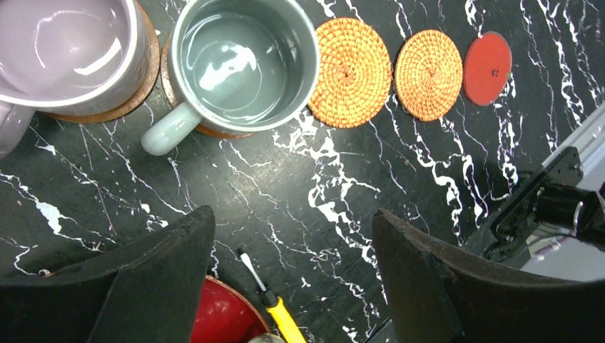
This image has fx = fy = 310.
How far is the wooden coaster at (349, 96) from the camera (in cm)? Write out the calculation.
True size ≈ 10.6 cm
Edges: (346, 127), (357, 20)
Size in pixels = √((357 - 346)² + (127 - 20)²) = 108 px
Distance from the camera = focal length · true size / size in pixels = 310 · 10.6 / 108 = 30.4 cm
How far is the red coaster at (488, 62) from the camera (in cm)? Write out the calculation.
True size ≈ 9.0 cm
Edges: (475, 103), (498, 34)
Size in pixels = √((498 - 475)² + (103 - 34)²) = 73 px
Distance from the camera = focal length · true size / size in pixels = 310 · 9.0 / 73 = 38.2 cm
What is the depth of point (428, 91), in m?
0.352
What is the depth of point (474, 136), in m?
0.402
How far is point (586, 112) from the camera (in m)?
0.485
